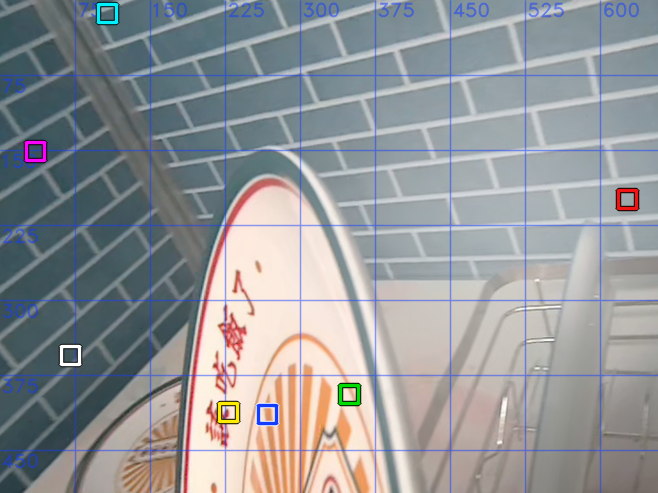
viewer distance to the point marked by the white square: 35 inches
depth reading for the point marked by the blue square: 7 inches
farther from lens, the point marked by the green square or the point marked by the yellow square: the point marked by the yellow square
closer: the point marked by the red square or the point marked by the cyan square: the point marked by the red square
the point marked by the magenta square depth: 34 inches
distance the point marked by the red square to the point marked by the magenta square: 28 inches
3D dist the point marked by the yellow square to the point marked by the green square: 4 inches
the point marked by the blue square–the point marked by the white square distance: 30 inches
